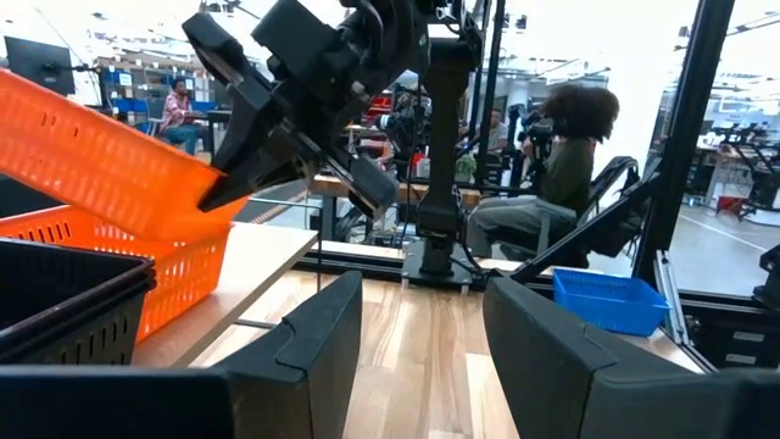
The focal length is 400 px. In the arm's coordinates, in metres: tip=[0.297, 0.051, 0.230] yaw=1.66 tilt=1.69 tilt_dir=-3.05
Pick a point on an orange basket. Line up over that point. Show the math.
Orange basket: pixel (117, 174)
Spot straight below the gripper: below the picture
Offset right in the picture ≈ -0.183 m
Offset up in the picture ≈ 0.143 m
Picture right, in the arm's axes = (cos(yaw), sin(yaw)) = (cos(1.66), sin(1.66)) = (-0.089, 0.996)
Picture up, in the arm's axes = (-sin(yaw), cos(yaw)) = (-0.996, -0.089)
Move = offset right × picture right + offset up × picture up = -0.183 × (-0.089, 0.996) + 0.143 × (-0.996, -0.089) = (-0.126, -0.195) m
Target = tip + move = (0.297, 0.051) + (-0.126, -0.195) = (0.171, -0.144) m
Length of the move = √((-0.126)² + (-0.195)²) = 0.232 m
Already lined up (within 0.02 m)? 0.232 ≥ 0.02, so no
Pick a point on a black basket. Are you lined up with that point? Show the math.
Black basket: pixel (63, 334)
Spot straight below the gripper: below the picture
Offset right in the picture ≈ -0.146 m
Offset up in the picture ≈ 0.048 m
Picture right, in the arm's axes = (cos(yaw), sin(yaw)) = (cos(1.66), sin(1.66)) = (-0.089, 0.996)
Picture up, in the arm's axes = (-sin(yaw), cos(yaw)) = (-0.996, -0.089)
Move = offset right × picture right + offset up × picture up = -0.146 × (-0.089, 0.996) + 0.048 × (-0.996, -0.089) = (-0.035, -0.150) m
Target = tip + move = (0.297, 0.051) + (-0.035, -0.150) = (0.262, -0.099) m
Length of the move = √((-0.035)² + (-0.150)²) = 0.154 m
Lined up (within 0.02 m)? 0.154 ≥ 0.02, so no
